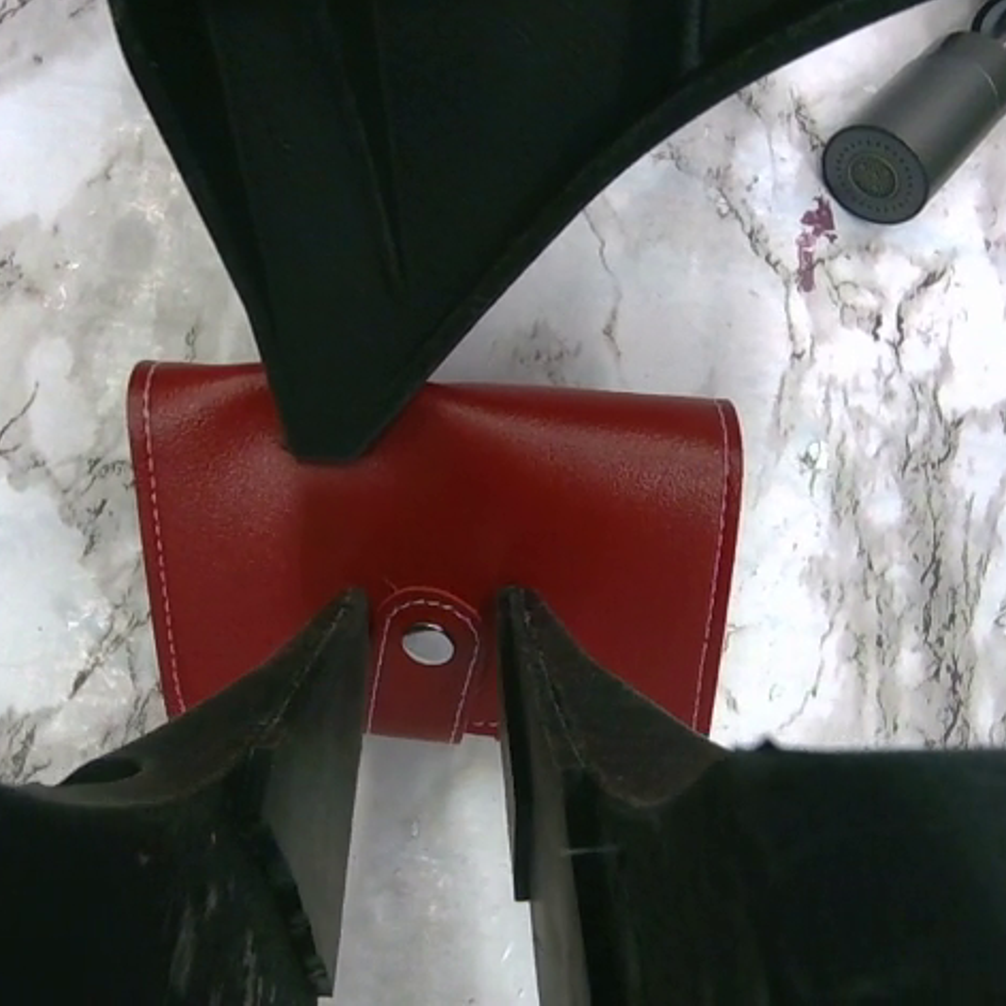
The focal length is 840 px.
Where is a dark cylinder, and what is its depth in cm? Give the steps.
Pixel: (923, 122)
Endpoints: (892, 81), (966, 155)
Size in the image = sqrt((966 - 892)**2 + (155 - 81)**2) = 105 px
True size ~ 2.5 cm
Depth = focal length * true size / size in the image = 840 * 2.5 / 105 = 20.0 cm
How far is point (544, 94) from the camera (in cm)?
9.6
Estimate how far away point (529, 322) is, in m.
0.20
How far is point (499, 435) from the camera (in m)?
0.14
